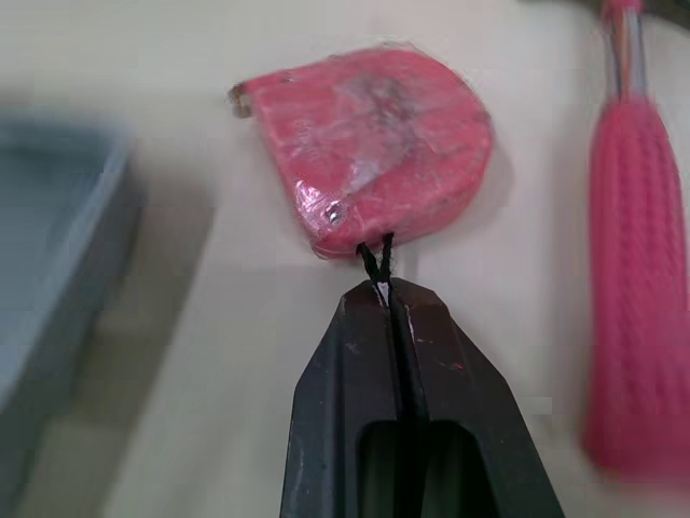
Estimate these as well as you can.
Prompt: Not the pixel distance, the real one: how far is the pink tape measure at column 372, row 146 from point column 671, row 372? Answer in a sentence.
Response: The estimated distance from point column 671, row 372 to the pink tape measure at column 372, row 146 is 7.6 centimetres.

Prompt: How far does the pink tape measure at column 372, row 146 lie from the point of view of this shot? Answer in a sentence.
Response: The pink tape measure at column 372, row 146 appears at a camera distance of 10.1 centimetres.

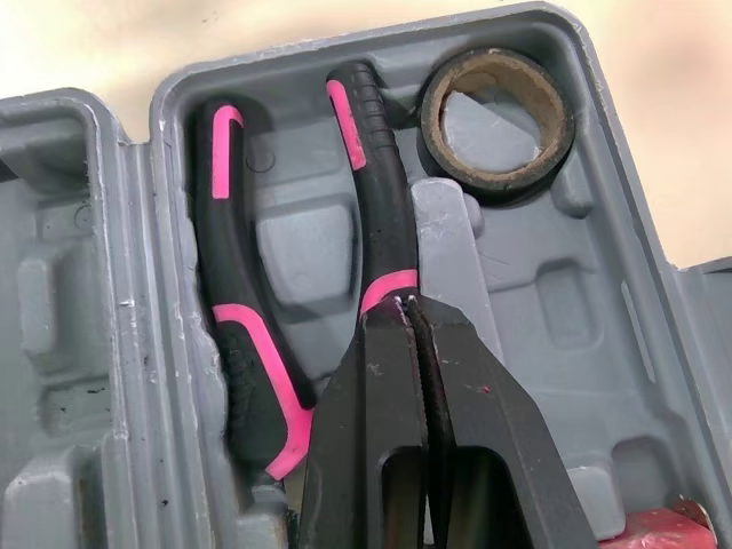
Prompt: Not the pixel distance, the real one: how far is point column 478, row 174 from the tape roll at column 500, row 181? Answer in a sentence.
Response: The estimated distance from the tape roll at column 500, row 181 to point column 478, row 174 is 0.6 centimetres.

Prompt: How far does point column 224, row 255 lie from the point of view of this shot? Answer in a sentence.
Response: Point column 224, row 255 appears at a camera distance of 11.5 centimetres.

